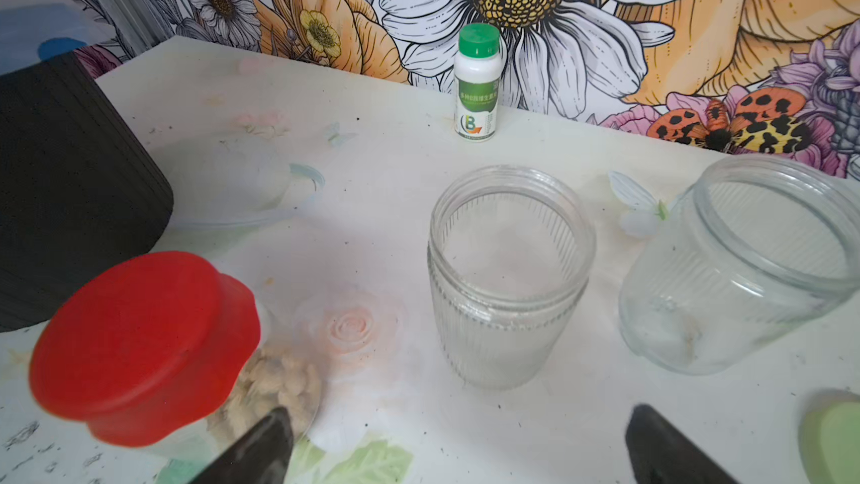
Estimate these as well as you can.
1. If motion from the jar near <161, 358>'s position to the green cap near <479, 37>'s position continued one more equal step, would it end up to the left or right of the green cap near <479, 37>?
right
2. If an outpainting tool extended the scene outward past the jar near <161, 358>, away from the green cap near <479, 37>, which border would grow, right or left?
left
